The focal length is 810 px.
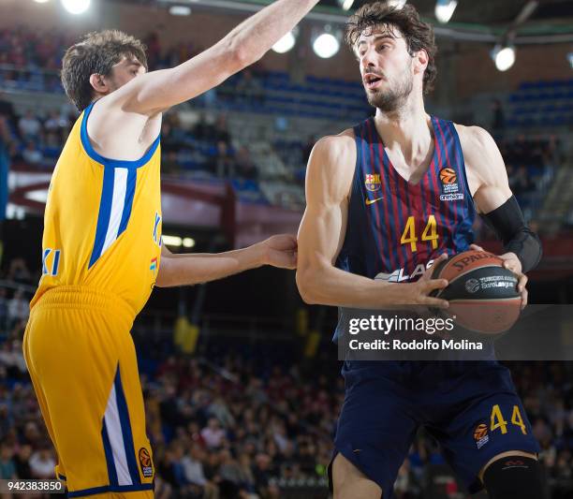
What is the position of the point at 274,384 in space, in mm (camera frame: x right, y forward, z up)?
(-262, 18266, -3022)

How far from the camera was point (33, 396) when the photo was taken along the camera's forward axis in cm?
1268

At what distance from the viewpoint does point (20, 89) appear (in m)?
18.8

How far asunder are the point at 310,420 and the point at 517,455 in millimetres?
13475

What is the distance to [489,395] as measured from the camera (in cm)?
370

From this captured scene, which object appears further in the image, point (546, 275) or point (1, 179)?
point (546, 275)

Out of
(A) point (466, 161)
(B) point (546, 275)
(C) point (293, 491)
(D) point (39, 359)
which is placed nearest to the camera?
(D) point (39, 359)

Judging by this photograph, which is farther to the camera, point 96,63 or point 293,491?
point 293,491

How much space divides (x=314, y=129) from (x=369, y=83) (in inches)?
758

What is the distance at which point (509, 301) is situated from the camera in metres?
3.59

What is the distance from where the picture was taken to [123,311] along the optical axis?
11.4 feet

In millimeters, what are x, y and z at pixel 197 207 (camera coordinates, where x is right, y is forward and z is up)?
(-1922, 17516, 906)

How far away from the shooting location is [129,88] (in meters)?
3.51

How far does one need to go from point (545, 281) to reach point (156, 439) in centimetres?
1048

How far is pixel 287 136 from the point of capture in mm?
20719

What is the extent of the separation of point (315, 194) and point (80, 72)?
50.0 inches

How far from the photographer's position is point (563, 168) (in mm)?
20312

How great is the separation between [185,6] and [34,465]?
10117 millimetres

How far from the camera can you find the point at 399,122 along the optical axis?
4172mm

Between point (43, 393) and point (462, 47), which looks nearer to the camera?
point (43, 393)

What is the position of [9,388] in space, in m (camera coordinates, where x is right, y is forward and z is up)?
(-4.49, 13.23, -2.25)

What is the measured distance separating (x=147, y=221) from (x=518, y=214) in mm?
1859

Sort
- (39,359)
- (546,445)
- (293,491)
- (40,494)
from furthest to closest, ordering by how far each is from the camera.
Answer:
(546,445) > (293,491) > (40,494) > (39,359)
